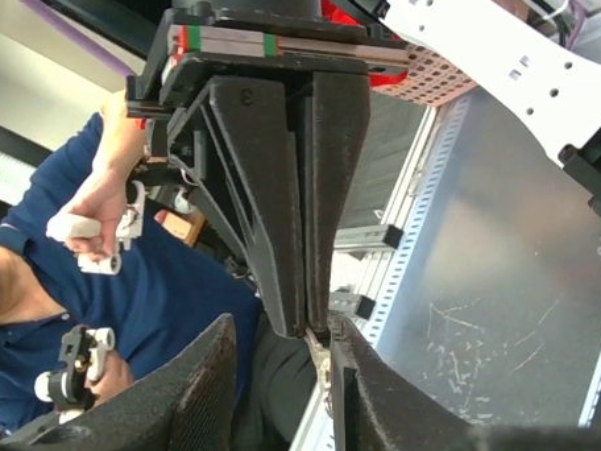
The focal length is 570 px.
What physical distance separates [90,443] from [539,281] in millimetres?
532

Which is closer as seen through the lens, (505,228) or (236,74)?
(236,74)

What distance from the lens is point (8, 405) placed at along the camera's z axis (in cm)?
100.8

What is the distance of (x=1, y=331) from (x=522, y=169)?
0.954 m

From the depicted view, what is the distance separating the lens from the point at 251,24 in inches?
6.68

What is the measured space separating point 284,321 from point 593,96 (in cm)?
27.2

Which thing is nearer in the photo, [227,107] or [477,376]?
[227,107]

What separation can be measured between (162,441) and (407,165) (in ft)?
2.851

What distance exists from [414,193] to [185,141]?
63.9 centimetres

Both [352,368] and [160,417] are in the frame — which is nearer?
[160,417]

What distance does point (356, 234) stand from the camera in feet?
2.949

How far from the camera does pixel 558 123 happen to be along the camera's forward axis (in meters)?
0.356

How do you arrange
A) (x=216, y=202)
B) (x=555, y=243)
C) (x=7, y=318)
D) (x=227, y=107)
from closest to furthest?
(x=227, y=107) → (x=216, y=202) → (x=555, y=243) → (x=7, y=318)

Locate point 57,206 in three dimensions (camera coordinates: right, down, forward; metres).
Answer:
(-0.451, -0.035, 1.059)

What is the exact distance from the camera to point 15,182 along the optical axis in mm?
3587

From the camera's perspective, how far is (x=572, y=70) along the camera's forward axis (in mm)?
352

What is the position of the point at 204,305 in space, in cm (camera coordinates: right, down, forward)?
(-18.0, 15.2, 106.9)

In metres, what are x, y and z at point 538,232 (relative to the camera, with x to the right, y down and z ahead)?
(0.239, 0.008, 0.566)

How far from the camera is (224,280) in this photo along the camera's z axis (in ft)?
3.665

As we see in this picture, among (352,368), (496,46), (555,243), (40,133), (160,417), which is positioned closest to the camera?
(160,417)

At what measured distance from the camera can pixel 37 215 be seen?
1066 millimetres

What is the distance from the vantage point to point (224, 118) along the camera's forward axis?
0.166m

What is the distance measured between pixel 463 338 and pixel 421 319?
0.088 meters
